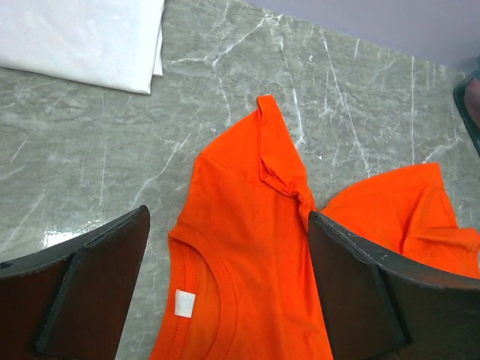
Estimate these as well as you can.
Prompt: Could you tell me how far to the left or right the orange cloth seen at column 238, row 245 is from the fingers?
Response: Right by 0.005 m.

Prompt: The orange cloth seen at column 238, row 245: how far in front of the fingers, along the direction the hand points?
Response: 0.094 m.

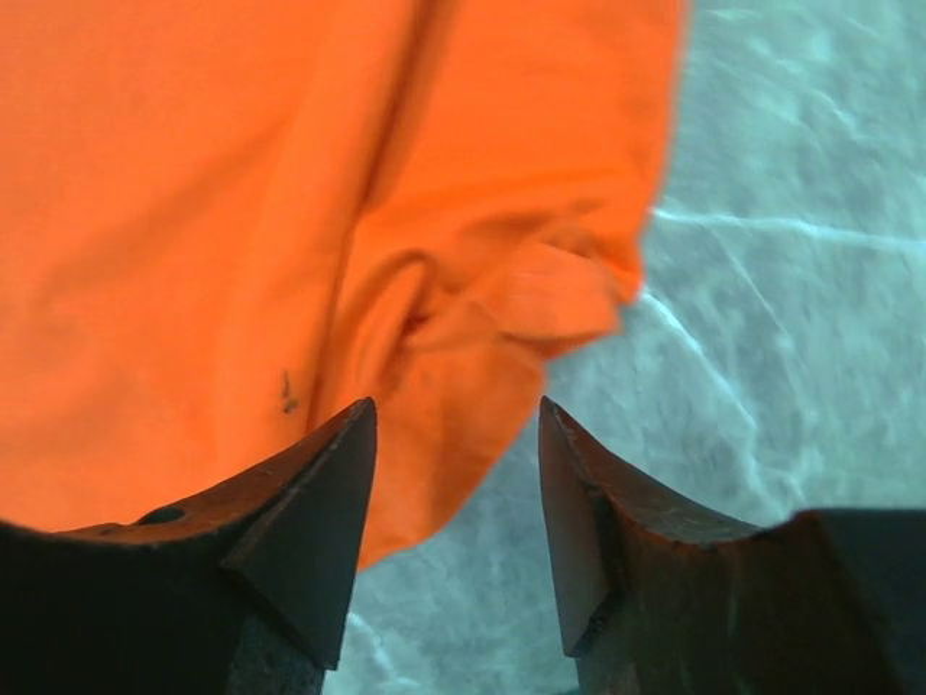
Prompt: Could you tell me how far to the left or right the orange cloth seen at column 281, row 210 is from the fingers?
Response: Left by 0.058 m.

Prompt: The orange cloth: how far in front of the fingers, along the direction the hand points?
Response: 0.070 m.

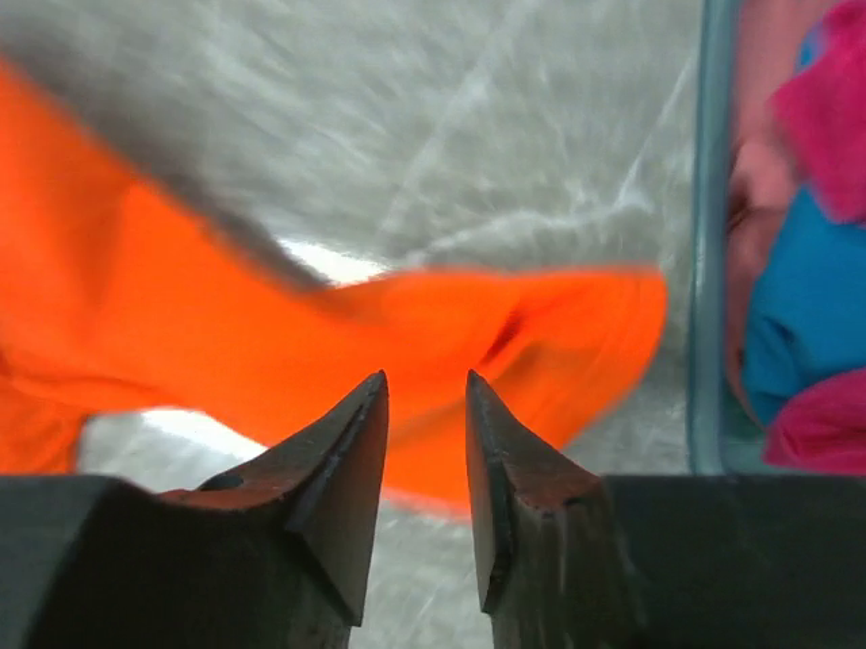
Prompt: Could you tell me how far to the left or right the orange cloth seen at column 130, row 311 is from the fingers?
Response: Left by 0.193 m.

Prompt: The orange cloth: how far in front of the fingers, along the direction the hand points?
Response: 0.135 m.

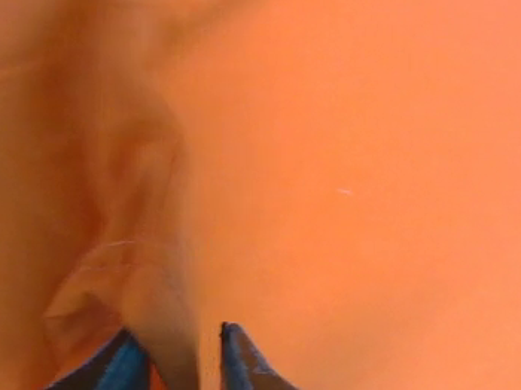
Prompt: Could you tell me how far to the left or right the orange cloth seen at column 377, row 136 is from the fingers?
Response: Right by 0.062 m.

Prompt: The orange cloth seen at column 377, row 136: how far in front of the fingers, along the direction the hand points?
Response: 0.077 m.

